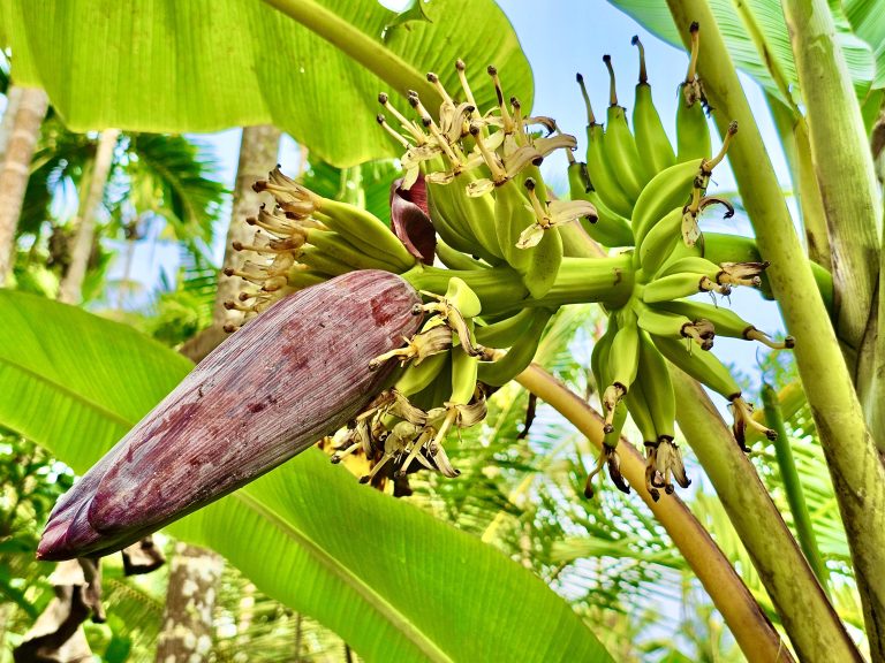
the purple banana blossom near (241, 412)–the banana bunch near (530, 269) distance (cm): 26.2
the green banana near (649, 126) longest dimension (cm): 12.0
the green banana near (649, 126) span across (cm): 2.6
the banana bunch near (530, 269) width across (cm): 32.9
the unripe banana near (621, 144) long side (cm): 13.0
